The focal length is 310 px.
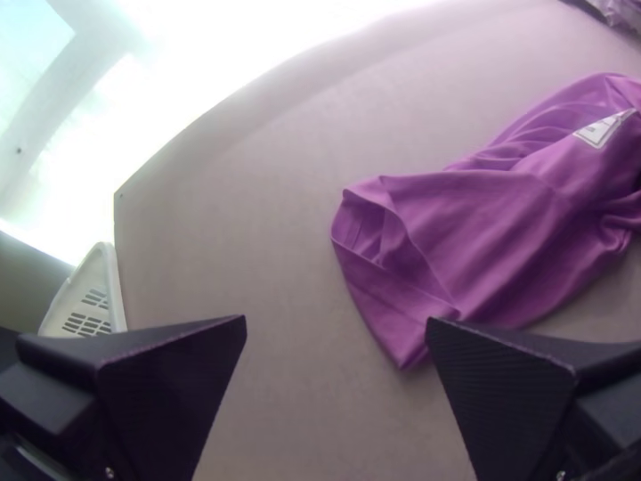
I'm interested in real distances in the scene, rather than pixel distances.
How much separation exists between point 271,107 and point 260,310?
25.7cm

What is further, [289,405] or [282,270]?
[282,270]

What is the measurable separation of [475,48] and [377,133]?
200 millimetres

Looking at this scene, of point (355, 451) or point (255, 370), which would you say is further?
point (255, 370)

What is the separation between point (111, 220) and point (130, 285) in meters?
0.15

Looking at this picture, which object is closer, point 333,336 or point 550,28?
point 333,336

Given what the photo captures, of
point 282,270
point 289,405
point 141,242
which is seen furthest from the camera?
point 141,242

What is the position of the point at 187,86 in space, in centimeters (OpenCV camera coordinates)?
(-24.9, -28.4, 48.1)

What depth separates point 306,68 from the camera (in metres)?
0.38

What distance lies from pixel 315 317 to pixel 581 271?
22.0cm

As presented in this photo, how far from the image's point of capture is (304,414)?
0.22 meters

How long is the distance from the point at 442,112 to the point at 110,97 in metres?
0.54

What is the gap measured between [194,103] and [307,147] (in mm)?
341

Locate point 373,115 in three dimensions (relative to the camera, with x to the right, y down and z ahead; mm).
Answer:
(56, -135, 308)

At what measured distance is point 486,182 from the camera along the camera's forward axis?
0.21 metres

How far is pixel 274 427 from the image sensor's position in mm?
220

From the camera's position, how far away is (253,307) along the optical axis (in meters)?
0.27

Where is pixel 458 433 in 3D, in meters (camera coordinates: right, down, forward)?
(0.098, 0.140, 0.174)

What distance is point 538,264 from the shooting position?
0.18 meters

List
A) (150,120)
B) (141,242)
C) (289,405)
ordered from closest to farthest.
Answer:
(289,405)
(141,242)
(150,120)

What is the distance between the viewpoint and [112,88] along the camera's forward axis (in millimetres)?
405

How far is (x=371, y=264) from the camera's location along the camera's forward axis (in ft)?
0.77

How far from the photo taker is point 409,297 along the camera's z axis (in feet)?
0.72
